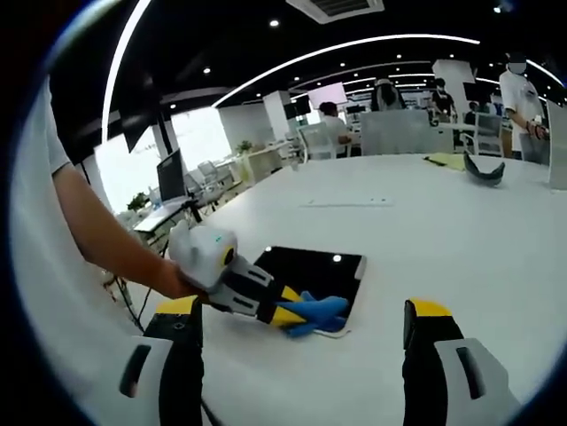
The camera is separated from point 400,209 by 42.1 cm.
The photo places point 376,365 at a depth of 15.2 cm.
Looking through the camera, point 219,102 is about 430.7 cm away.
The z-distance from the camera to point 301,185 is 80.8 cm.
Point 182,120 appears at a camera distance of 376.6 cm.
